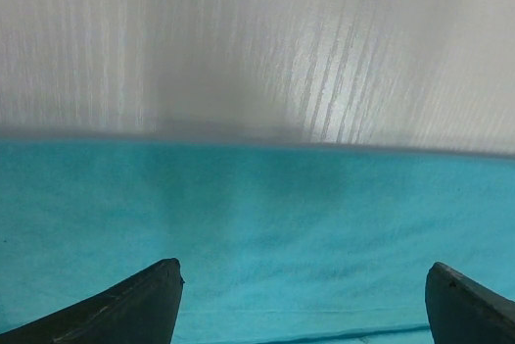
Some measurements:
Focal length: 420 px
**The cloth at (307, 232) within 0.1 metres of the fingers' ends?
(A) Yes
(B) No**
A

